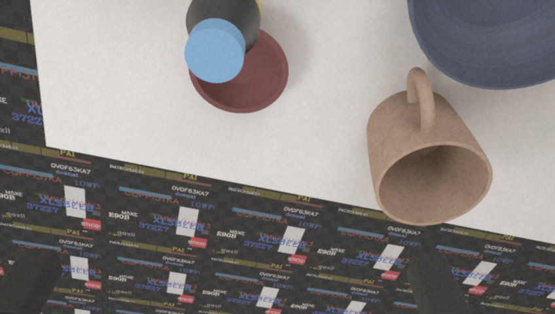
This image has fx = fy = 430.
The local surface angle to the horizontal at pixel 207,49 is 0 degrees.
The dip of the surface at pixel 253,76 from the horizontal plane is 0 degrees.
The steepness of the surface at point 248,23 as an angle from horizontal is 72 degrees.
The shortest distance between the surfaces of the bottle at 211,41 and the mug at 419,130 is 12.1 cm.
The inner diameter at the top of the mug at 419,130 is 8.3 cm.
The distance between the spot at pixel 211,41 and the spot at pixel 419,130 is 18.0 cm.
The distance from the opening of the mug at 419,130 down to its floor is 7.8 cm.
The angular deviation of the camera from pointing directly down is 39 degrees.
